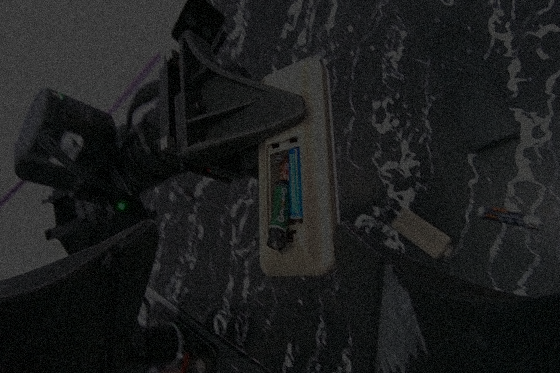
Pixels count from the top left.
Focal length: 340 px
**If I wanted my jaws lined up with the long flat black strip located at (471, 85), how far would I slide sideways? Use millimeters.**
Right: 202 mm

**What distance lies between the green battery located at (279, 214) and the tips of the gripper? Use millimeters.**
About 40 mm

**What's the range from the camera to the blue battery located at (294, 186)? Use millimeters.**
About 189 mm

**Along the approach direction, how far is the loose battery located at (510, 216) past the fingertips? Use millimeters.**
About 73 mm

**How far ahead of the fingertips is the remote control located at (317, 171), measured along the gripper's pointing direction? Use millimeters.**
About 44 mm

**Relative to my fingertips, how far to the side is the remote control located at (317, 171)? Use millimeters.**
Right: 39 mm

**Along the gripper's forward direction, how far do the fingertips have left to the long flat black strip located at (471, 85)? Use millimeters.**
About 183 mm

